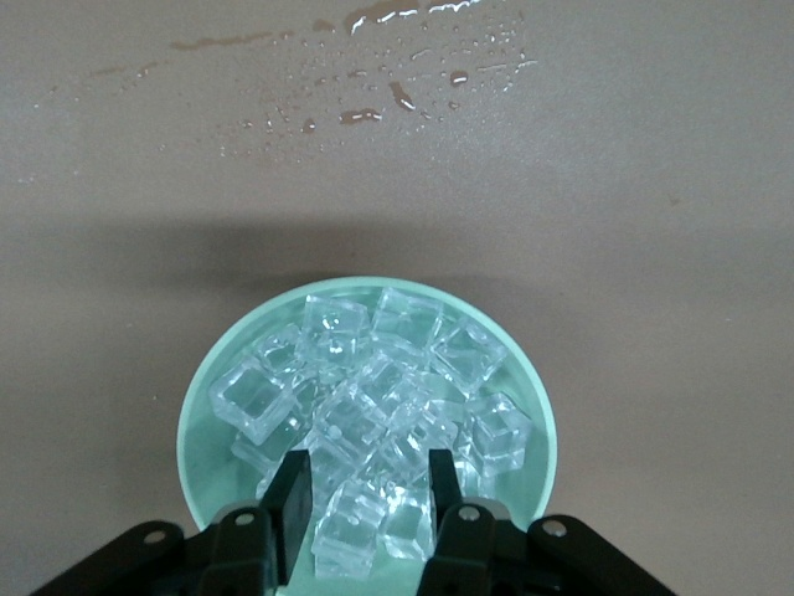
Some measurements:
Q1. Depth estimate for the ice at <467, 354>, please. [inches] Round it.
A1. Estimated at 7 inches.

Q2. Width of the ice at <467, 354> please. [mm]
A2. Something like 23 millimeters.

